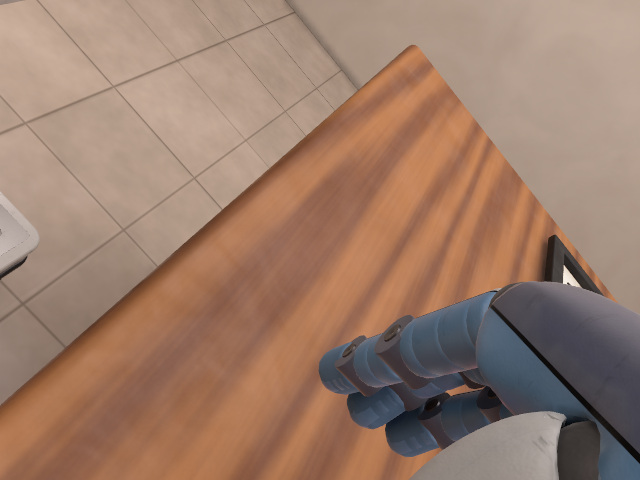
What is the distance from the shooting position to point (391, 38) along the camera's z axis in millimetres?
2438

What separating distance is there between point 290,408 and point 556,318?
33.0 cm

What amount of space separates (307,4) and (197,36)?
730mm

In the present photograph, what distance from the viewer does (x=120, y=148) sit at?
145.8 cm

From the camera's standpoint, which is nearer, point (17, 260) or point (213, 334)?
point (213, 334)

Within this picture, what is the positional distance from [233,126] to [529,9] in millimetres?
1197

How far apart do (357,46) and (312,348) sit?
2232 mm

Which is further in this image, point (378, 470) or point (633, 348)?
point (378, 470)

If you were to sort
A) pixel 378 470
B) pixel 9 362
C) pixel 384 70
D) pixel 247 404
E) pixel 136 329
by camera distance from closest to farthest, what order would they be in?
pixel 136 329
pixel 247 404
pixel 378 470
pixel 384 70
pixel 9 362

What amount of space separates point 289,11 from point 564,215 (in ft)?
4.603

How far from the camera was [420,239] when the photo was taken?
2.156 ft

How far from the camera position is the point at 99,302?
121.3cm

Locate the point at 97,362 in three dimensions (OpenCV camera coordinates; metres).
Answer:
(-0.118, 0.065, 0.326)

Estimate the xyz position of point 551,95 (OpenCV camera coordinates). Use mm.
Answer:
(879, -549, 2327)

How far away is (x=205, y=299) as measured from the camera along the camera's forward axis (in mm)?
401

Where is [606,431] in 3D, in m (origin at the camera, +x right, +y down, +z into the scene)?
(0.033, 0.022, 0.071)

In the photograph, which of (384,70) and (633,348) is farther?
(384,70)

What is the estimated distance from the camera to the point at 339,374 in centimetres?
17.1

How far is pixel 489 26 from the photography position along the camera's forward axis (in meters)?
2.291

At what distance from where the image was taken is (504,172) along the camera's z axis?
0.974 metres

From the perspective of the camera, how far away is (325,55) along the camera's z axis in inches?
99.49

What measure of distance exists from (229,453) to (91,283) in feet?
3.137

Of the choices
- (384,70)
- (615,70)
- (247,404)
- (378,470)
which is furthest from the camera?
(615,70)
